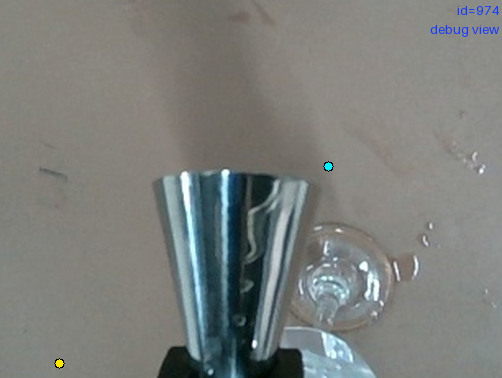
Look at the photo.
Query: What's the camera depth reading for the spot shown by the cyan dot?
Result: ~14.1 in
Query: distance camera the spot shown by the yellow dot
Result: ~17.7 in
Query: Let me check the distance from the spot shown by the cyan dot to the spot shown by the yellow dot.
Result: ~9.4 in
